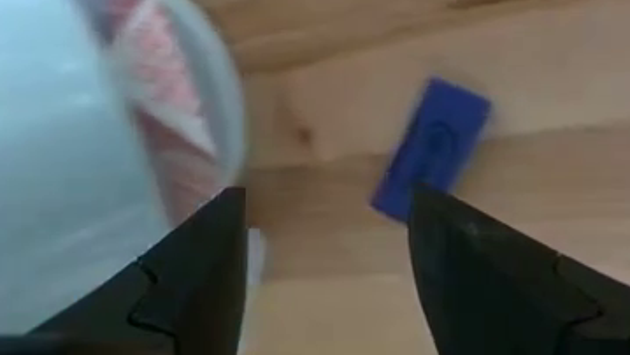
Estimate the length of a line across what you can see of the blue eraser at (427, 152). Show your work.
Actual size ≈ 1.9 cm
Endpoints: (402, 140), (460, 168)
Size in pixels = √((460 − 402)² + (168 − 140)²) = 64 px
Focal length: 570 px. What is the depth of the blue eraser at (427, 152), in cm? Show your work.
Depth = focal length × actual size / size in pixels = 570 × 1.9 / 64 = 16.9 cm
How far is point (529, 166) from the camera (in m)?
0.16
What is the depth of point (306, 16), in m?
0.18
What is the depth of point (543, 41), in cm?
15.1
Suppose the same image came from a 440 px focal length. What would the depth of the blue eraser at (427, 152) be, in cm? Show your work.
Depth = focal length × actual size / size in pixels = 440 × 1.9 / 64 = 13.1 cm
